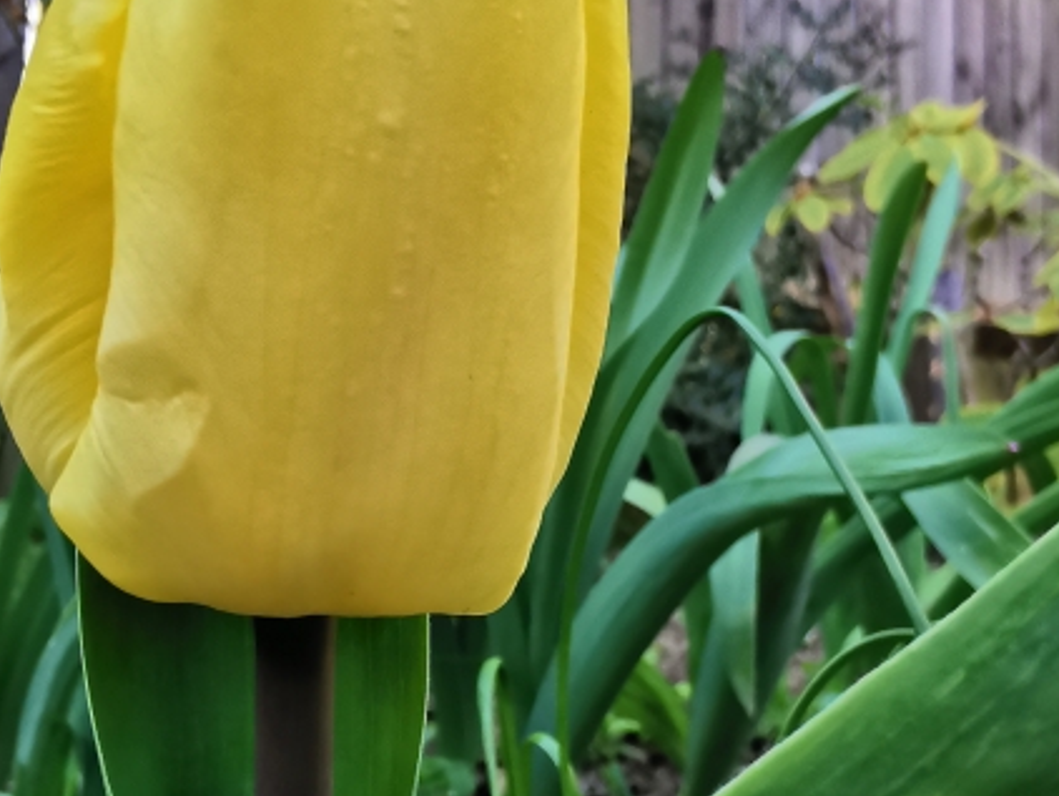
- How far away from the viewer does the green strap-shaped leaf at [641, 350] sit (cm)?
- 54.1 cm
